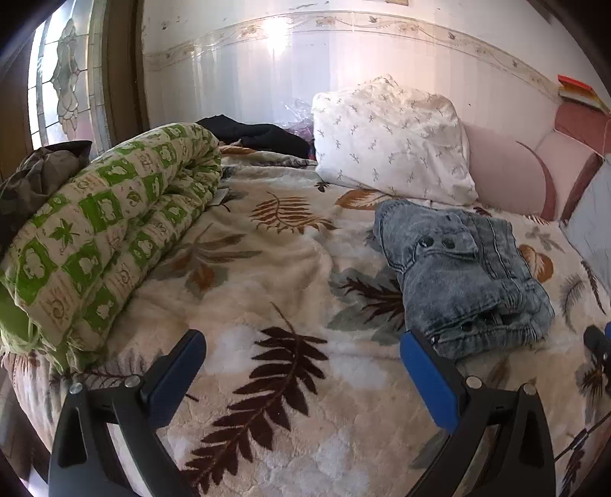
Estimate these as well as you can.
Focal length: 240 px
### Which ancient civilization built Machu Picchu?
Machu Picchu was built by the Inca civilization.

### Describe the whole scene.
A gripper with blue pads reaches over a bed or sofa covered with a cream blanket printed with brown leaves. Folded denim and a white patterned pillow lie on the right side, and a bundled green and white patterned cover is on the left. Behind them are pink cushions, some dark fabric and a pale wall with a decorative border.

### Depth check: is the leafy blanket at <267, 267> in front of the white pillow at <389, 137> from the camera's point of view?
yes

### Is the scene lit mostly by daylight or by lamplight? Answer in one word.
Daylight

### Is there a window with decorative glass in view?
Yes, there is a window with decorative glass panes at the upper left.

